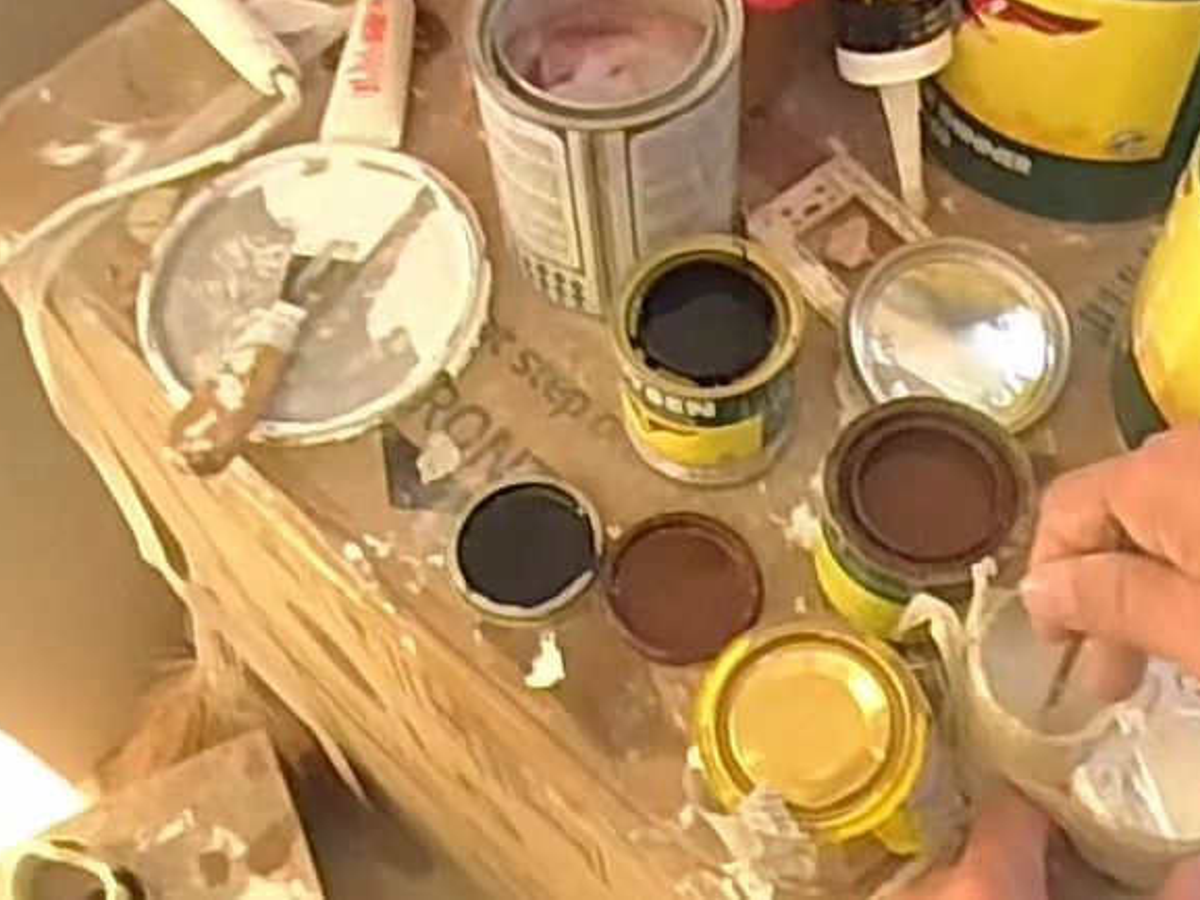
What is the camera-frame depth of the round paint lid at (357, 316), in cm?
64.6
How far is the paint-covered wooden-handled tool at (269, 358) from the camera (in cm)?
61.1
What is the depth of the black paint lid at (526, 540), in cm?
58.2
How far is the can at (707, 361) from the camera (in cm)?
57.9
